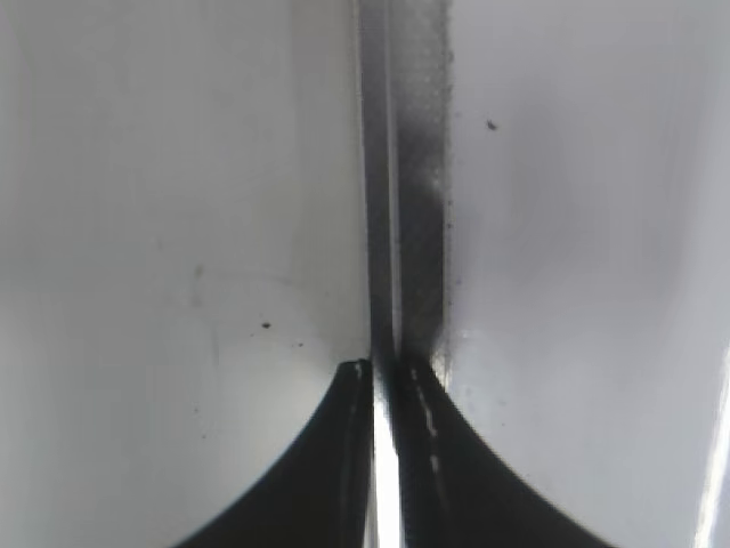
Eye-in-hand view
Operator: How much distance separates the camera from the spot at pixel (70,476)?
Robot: It's 12.5 cm away.
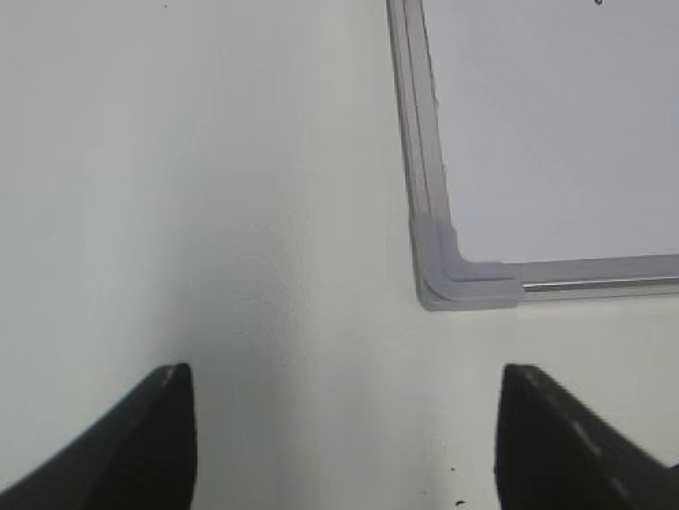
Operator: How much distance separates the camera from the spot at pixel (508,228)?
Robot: It's 34.6 cm away.
